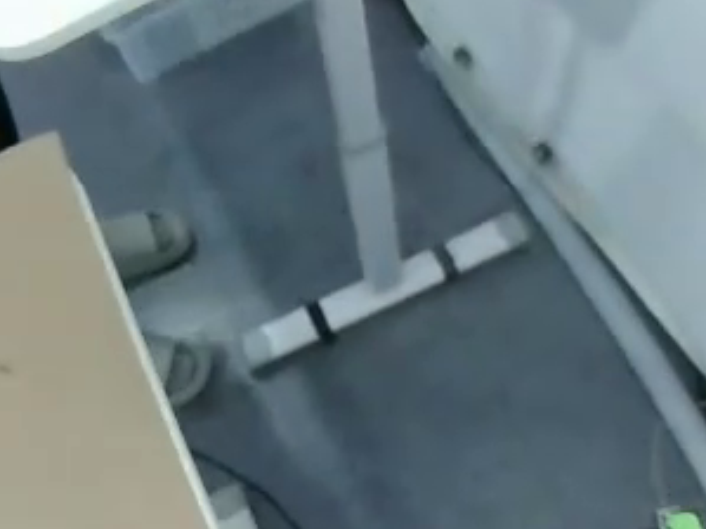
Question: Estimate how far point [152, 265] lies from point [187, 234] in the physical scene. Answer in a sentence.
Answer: It comes to 0.08 m.

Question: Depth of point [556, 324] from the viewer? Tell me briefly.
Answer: Depth: 1.44 m.

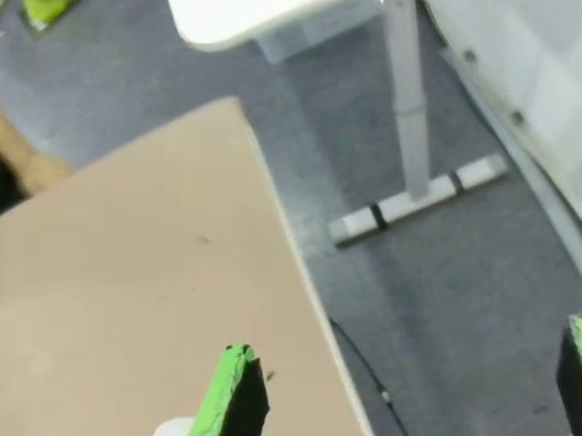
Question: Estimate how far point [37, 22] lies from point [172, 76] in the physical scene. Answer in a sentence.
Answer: It comes to 0.82 m.

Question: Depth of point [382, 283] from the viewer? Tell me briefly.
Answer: Depth: 1.35 m.

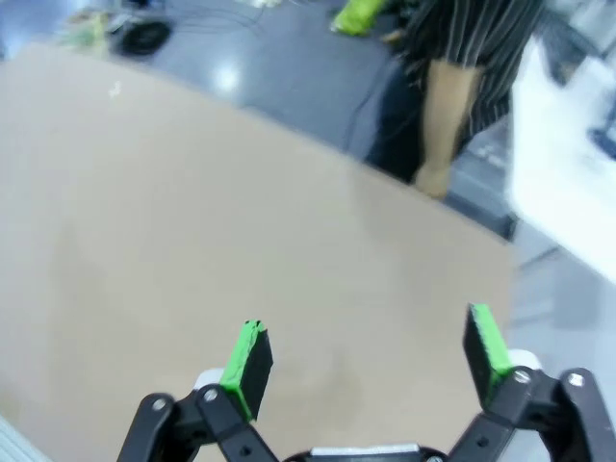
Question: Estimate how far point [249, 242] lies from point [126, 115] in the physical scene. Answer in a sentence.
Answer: It comes to 0.30 m.

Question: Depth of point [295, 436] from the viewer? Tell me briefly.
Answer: Depth: 0.38 m.

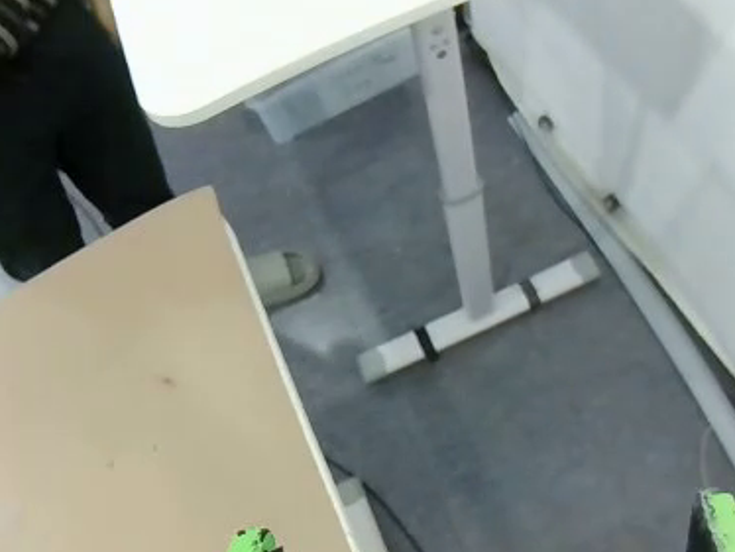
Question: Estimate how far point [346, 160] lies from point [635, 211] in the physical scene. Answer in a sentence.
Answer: It comes to 0.72 m.

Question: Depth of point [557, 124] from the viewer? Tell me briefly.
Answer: Depth: 1.45 m.

